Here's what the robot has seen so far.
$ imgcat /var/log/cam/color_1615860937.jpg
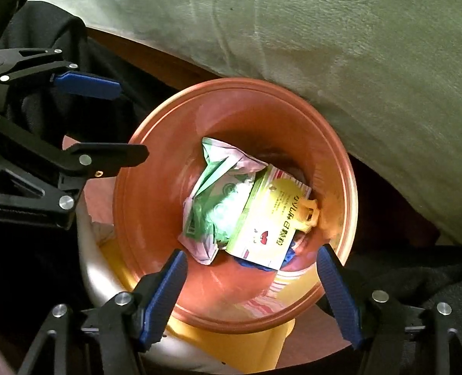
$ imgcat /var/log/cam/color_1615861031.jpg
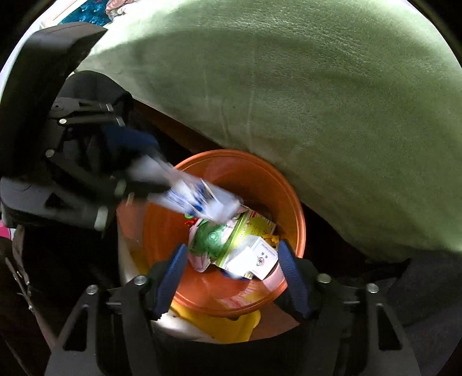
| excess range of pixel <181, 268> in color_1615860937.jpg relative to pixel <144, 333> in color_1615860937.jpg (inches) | 1.7 |
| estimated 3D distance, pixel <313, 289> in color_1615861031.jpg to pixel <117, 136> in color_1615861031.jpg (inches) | 5.9 |
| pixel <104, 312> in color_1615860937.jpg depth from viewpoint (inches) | 2.5 |
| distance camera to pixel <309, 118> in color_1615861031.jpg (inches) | 4.8 |
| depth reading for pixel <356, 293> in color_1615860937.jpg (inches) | 2.8 |
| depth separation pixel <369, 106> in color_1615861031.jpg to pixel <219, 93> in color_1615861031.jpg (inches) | 3.5 |
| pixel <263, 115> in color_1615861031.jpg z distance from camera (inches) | 6.1 |
